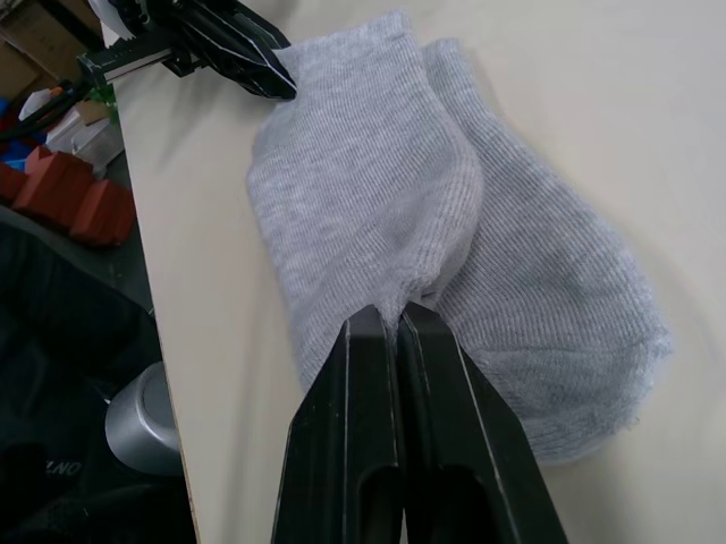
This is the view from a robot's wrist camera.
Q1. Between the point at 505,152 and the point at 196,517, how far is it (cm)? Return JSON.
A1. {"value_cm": 15.5}

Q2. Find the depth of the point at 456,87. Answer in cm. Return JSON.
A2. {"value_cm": 15.3}

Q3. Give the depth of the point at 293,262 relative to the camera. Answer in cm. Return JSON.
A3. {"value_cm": 15.5}

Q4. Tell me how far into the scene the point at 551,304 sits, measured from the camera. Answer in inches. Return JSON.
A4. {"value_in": 3.9}

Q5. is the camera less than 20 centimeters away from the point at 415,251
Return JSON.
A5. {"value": true}

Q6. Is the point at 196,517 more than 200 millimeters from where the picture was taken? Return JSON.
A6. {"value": false}

